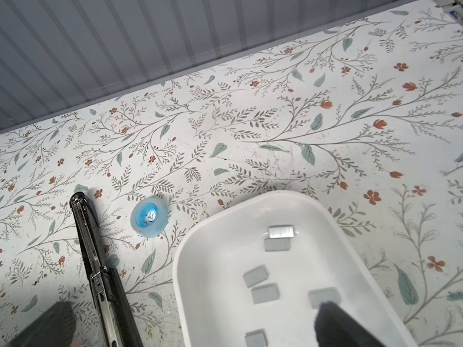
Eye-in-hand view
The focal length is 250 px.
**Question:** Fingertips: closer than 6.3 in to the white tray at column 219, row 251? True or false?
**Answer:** False.

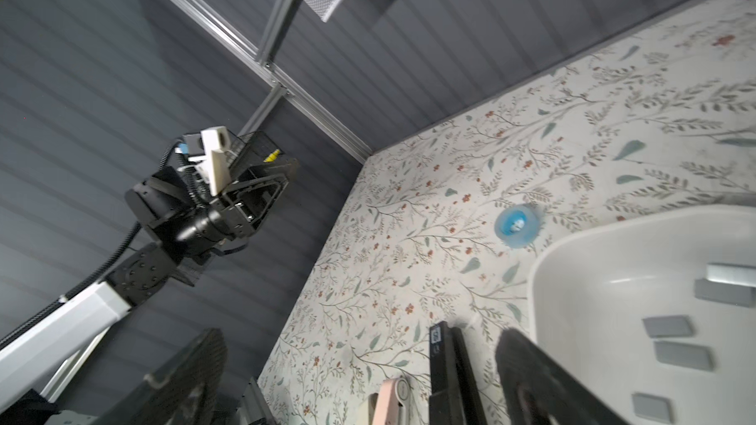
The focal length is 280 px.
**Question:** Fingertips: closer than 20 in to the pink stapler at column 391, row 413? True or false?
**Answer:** True.

